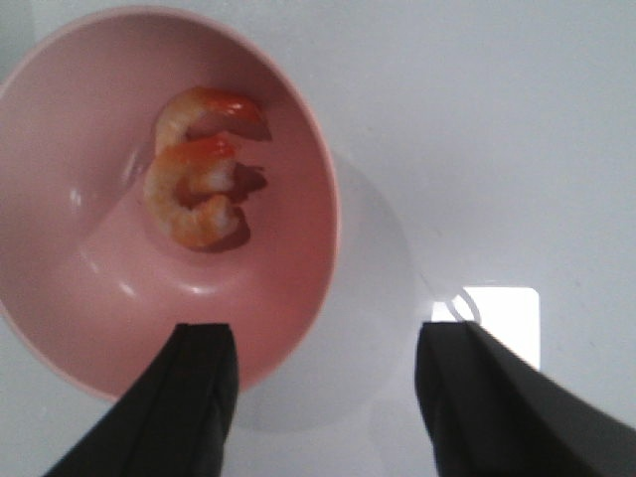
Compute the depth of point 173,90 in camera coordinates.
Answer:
about 21.1 centimeters
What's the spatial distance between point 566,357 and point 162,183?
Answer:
about 19.5 centimeters
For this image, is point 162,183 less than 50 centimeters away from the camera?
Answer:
yes
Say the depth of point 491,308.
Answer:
about 22.2 centimeters
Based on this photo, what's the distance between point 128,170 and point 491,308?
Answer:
about 17.6 centimeters
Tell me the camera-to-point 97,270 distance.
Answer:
about 21.7 centimeters
